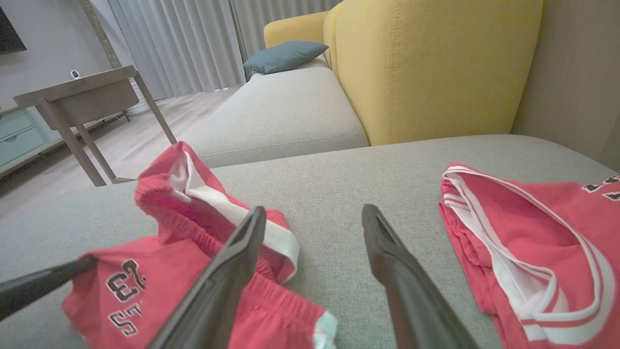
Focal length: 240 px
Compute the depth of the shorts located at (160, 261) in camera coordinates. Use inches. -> Somewhere near 7.2 in.
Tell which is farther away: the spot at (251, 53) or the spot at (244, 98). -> the spot at (251, 53)
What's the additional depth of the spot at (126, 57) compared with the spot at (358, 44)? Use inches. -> 96.3 in.
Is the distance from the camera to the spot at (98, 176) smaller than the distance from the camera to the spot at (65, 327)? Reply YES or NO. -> NO
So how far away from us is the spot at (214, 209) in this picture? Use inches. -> Depth: 7.3 in.
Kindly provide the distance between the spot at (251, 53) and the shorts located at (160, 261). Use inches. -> Roughly 149.4 in in a straight line.
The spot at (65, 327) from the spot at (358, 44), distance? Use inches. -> Best guess: 32.4 in.
